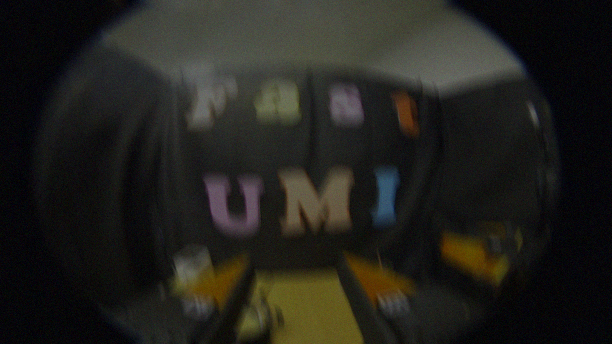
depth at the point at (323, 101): 81 centimetres
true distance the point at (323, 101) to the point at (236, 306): 89 centimetres
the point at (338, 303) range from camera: 55 centimetres
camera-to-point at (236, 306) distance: 7 centimetres
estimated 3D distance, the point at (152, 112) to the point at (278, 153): 79 centimetres
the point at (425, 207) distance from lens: 82 centimetres
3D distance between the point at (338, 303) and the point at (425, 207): 72 centimetres
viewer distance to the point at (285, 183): 77 centimetres
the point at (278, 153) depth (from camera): 78 centimetres
